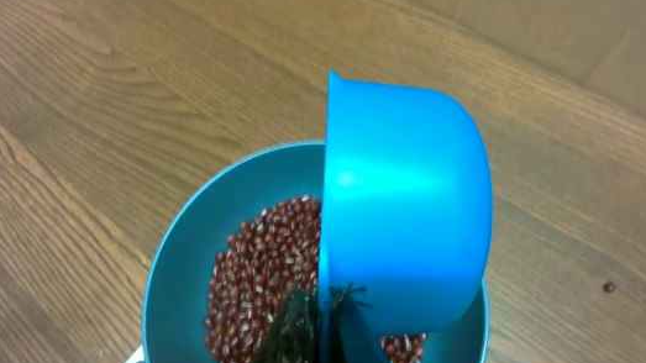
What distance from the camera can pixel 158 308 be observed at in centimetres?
20.8

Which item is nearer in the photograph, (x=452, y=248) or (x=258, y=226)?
(x=452, y=248)

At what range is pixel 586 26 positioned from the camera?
0.341m

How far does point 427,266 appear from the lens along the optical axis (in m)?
0.097

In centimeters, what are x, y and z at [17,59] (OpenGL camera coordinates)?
(-30.8, 12.3, -40.2)

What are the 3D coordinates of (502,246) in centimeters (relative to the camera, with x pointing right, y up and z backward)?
(14.0, -5.0, -31.1)

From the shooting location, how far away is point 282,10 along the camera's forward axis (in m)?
0.432

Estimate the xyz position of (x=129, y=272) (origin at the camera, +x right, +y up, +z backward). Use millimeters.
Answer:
(-146, -68, -305)

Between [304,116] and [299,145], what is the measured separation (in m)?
0.144

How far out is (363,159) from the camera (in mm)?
98

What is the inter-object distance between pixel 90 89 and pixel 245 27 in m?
0.164

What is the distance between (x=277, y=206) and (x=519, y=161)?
22.0 cm

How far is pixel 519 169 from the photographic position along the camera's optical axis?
0.341m

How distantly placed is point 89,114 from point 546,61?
443mm

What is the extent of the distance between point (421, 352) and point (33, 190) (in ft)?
1.077

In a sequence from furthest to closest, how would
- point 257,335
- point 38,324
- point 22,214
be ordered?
1. point 22,214
2. point 38,324
3. point 257,335

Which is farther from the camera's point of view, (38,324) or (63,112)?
(63,112)

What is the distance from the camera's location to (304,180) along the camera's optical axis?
25.4 cm

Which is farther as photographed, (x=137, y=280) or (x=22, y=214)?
(x=22, y=214)

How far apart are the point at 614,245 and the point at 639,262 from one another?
0.065 ft

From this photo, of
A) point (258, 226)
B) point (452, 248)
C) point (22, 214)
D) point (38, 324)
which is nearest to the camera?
point (452, 248)

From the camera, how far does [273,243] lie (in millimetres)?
253

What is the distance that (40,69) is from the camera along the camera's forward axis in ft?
1.298
